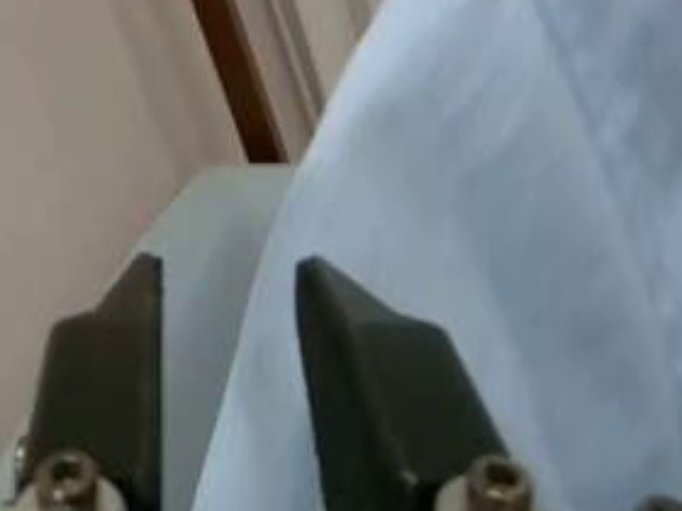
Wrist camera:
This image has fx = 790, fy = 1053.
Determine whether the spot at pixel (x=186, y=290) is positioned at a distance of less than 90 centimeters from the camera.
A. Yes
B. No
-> A. Yes
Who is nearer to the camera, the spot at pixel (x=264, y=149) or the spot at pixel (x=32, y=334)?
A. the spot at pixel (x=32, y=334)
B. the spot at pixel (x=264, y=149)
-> A. the spot at pixel (x=32, y=334)
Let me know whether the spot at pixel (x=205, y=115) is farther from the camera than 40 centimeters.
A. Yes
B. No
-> A. Yes
